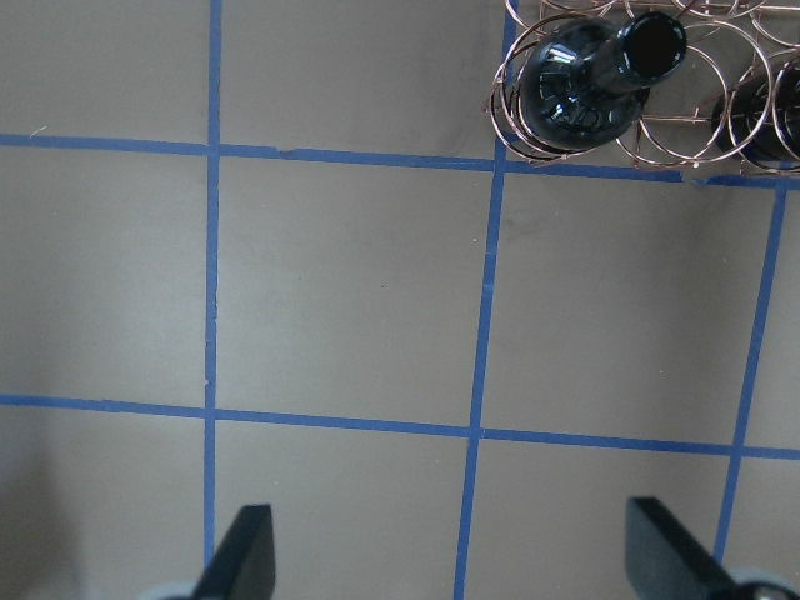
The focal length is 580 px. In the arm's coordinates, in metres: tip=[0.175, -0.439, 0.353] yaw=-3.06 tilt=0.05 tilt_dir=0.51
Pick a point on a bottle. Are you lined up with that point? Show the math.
Bottle: at (588, 75)
Where the gripper would land: (436, 319)
Offset right in the image ≈ 0.074 m
Offset up in the image ≈ 0.152 m
Image right, in the arm's axes = (cos(yaw), sin(yaw)) = (cos(-3.06), sin(-3.06)) = (-0.997, -0.082)
Image up, in the arm's axes = (-sin(yaw), cos(yaw)) = (0.082, -0.997)
Move = offset right × image right + offset up × image up = 0.074 × (-0.997, -0.082) + 0.152 × (0.082, -0.997) = (-0.061, -0.158) m
Goal = tip + move = (0.175, -0.439) + (-0.061, -0.158) = (0.114, -0.597) m
Length of the move = √((-0.061)² + (-0.158)²) = 0.169 m
Lined up (within 0.02 m)? 0.169 ≥ 0.02, so no
